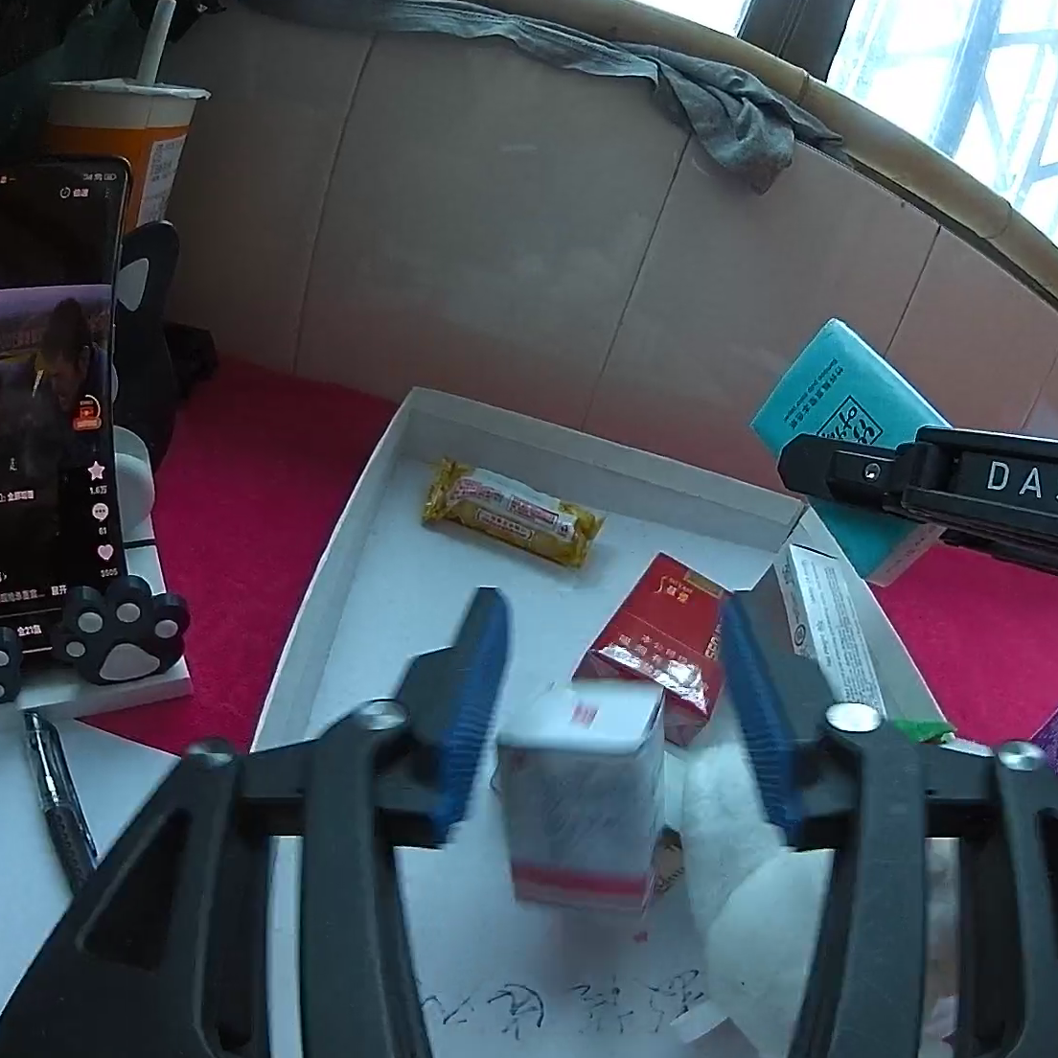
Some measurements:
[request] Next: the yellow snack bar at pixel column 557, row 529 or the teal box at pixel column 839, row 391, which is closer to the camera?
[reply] teal box
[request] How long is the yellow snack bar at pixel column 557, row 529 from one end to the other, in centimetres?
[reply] 8.3
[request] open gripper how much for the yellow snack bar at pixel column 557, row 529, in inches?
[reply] 1.1
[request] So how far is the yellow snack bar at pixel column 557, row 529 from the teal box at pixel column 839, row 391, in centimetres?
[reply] 14.6
